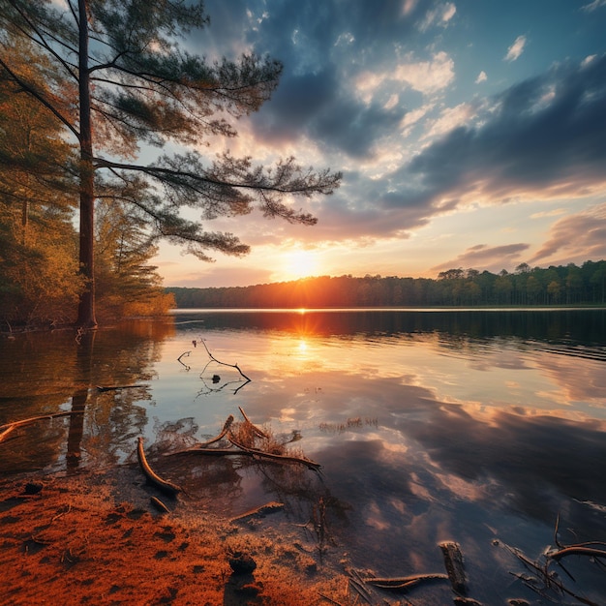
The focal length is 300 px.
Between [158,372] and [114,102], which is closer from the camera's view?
[158,372]

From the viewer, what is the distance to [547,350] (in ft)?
63.6

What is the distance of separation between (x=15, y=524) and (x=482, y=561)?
16.8 feet

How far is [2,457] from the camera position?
16.3 feet

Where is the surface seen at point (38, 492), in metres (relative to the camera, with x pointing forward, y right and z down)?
(3.94, -3.53, 2.52)

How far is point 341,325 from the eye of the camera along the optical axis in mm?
43094

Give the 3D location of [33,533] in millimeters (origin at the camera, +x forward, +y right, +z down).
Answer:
(3096, -2824, 2418)

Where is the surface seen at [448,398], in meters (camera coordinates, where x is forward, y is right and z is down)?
(9.78, 4.82, 3.16)

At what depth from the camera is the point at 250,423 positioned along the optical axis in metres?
6.45

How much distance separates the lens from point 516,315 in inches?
2596

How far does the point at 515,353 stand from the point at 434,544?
62.2ft

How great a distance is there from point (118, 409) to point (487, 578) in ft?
26.3

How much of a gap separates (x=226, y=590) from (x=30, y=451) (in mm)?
4927

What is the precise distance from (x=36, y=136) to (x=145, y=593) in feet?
95.4

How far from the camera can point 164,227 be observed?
20.7 metres

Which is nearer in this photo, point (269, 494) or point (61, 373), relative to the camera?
point (269, 494)

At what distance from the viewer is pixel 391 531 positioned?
3621mm

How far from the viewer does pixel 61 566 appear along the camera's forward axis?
2648mm

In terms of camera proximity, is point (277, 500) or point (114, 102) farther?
point (114, 102)

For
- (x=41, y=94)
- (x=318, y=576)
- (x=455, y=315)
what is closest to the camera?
(x=318, y=576)

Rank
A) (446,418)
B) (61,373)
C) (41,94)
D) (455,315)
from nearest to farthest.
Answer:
(446,418) → (61,373) → (41,94) → (455,315)

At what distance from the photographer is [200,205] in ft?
64.3

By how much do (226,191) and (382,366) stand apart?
46.2ft
